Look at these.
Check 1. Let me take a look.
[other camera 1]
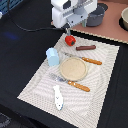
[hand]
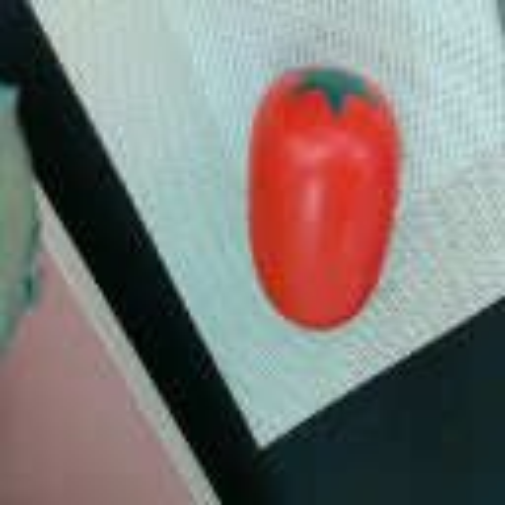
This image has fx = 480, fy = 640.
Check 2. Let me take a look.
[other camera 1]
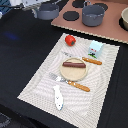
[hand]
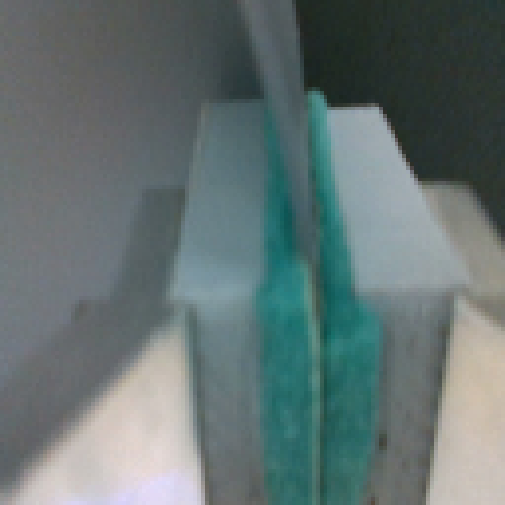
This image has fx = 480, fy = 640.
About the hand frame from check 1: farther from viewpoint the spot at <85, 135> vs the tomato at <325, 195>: the spot at <85, 135>
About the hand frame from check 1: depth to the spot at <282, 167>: 134 millimeters
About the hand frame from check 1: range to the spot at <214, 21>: 166 millimeters
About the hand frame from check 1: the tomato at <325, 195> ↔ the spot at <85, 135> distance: 93 millimeters
